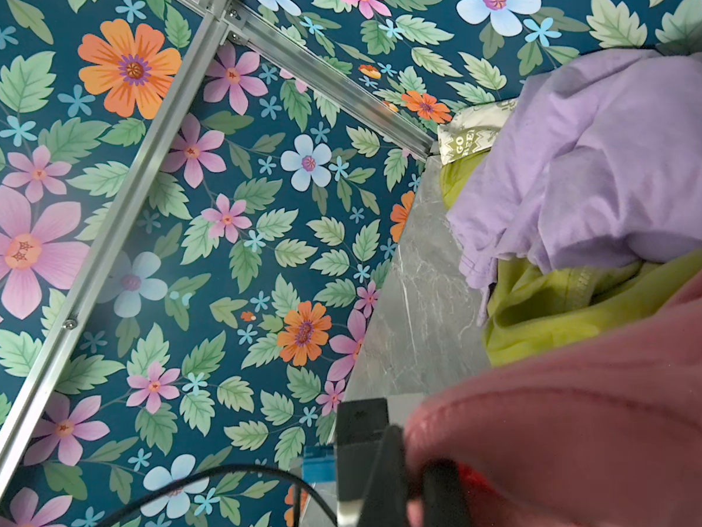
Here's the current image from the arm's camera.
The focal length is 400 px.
distance from camera to the spot at (234, 164)?
(A) 32.7 centimeters
(B) 8.6 centimeters
(C) 63.9 centimeters
(D) 16.7 centimeters
=> (C) 63.9 centimeters
How far away from the viewer does the spot at (24, 200) sit?
(A) 98.3 centimeters
(B) 176.5 centimeters
(C) 316.9 centimeters
(D) 54.8 centimeters
=> (D) 54.8 centimeters
Calculate the distance from the spot at (234, 164) to the spot at (69, 332).
(A) 116.8 centimeters
(B) 234.4 centimeters
(C) 58.3 centimeters
(D) 29.0 centimeters
=> (D) 29.0 centimeters
Give me the depth of the spot at (290, 517).
(A) 77.6 centimeters
(B) 257.3 centimeters
(C) 141.3 centimeters
=> (A) 77.6 centimeters
Check if the spot at (608, 212) is closer to camera than the spot at (49, 275).
(A) Yes
(B) No
=> (A) Yes
Find the real distance, not the image one, between the spot at (49, 275) and the spot at (608, 212).
(A) 64.6 centimeters
(B) 32.8 centimeters
=> (A) 64.6 centimeters
Estimate the real-world distance between the spot at (24, 200) and the spot at (290, 517).
(A) 121.6 centimeters
(B) 32.0 centimeters
(C) 62.4 centimeters
=> (C) 62.4 centimeters
How far away does the spot at (69, 332) sit from the point where this was shot?
(A) 56.2 centimeters
(B) 32.3 centimeters
=> (A) 56.2 centimeters
